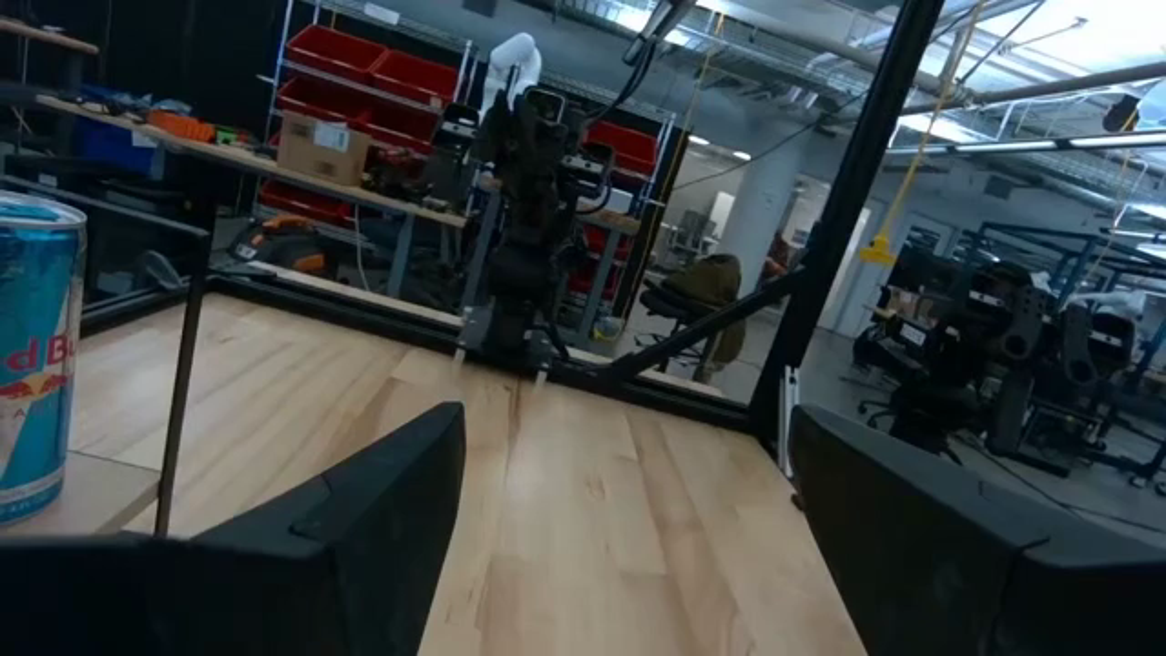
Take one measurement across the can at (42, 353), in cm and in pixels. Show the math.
Actual size ≈ 13.7 cm
Edge pixels: (42, 199), (42, 507)
Size in pixels = 507 − 199 = 308 px
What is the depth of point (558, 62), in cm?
451.8
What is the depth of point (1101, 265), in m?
4.220
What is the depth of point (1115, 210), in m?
4.438
